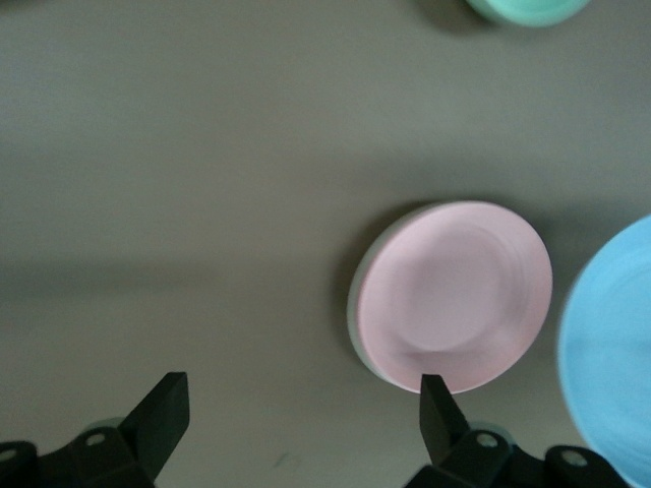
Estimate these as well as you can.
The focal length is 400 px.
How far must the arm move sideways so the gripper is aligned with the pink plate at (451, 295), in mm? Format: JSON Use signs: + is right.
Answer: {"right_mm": 131}
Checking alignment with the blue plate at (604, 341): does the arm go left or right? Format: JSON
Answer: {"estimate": "right"}
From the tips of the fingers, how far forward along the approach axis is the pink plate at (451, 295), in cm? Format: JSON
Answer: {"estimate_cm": 22.5}
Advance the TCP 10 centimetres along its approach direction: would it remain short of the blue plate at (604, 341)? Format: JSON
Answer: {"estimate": true}
